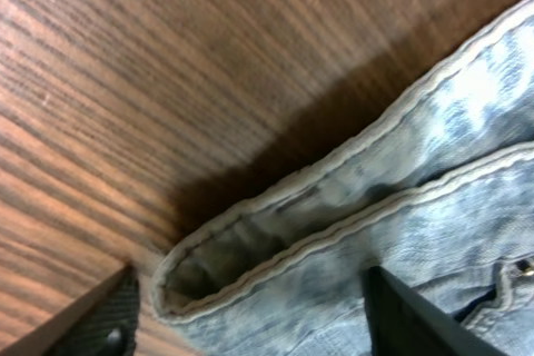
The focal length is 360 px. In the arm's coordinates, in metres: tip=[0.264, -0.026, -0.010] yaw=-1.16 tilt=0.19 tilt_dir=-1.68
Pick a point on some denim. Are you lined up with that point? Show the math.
Denim: pixel (461, 194)
Spot straight below the gripper: (251, 284)
Error right in the image ≈ 0.045 m
Error up in the image ≈ 0.031 m
Image right, in the arm's axes = (cos(yaw), sin(yaw)) = (cos(-1.16), sin(-1.16)) = (0.399, -0.917)
Image up, in the arm's axes = (-sin(yaw), cos(yaw)) = (0.917, 0.399)
Move = error right × image right + error up × image up = 0.045 × (0.399, -0.917) + 0.031 × (0.917, 0.399) = (0.046, -0.029) m
New position = tip + move = (0.264, -0.026) + (0.046, -0.029) = (0.310, -0.055) m
Distance to move = √(0.046² + (-0.029)²) = 0.054 m
Lined up (within 0.02 m)? 0.054 ≥ 0.02, so no
